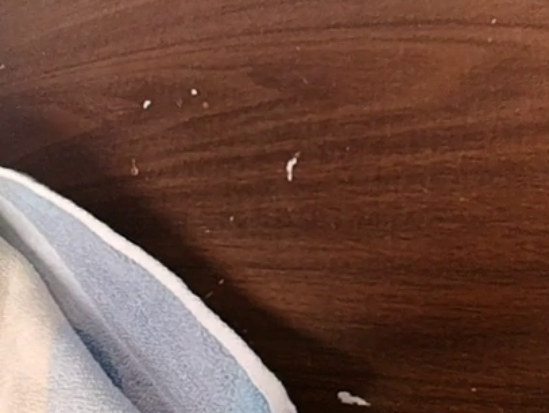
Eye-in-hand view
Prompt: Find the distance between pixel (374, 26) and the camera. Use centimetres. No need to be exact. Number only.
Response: 13

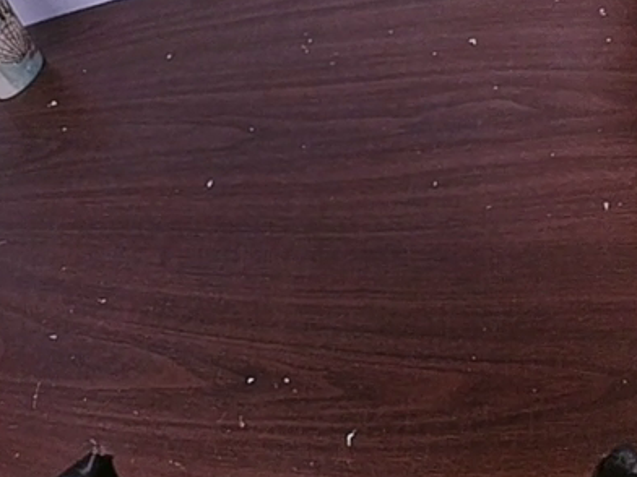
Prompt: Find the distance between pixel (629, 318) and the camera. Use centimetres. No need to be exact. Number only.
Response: 26

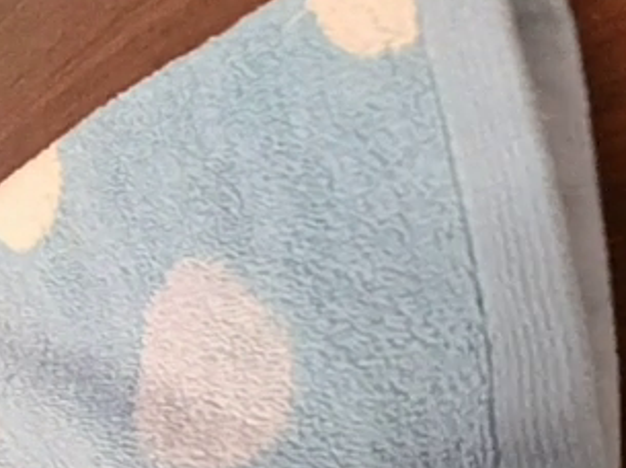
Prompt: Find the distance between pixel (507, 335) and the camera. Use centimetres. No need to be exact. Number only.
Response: 8

